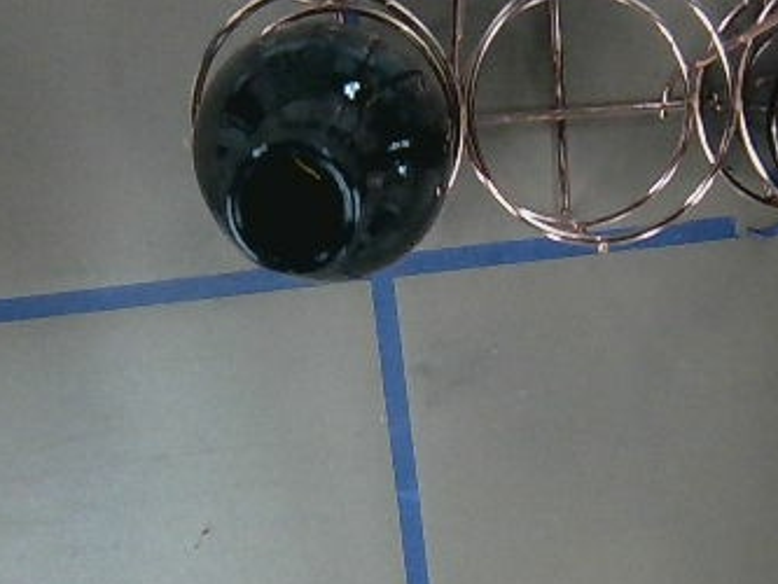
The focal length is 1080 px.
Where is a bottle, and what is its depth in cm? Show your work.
Position in the image: (337, 99)
Endpoints: (250, 45), (406, 253)
Apparent span = √((406 - 250)² + (253 - 45)²) = 260 px
Physical span ≈ 6.8 cm
Distance from the camera = focal length × physical span / apparent span = 1080 × 6.8 / 260 = 28.2 cm
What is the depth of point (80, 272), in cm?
45.7
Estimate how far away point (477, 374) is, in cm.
47.5
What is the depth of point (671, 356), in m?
0.476
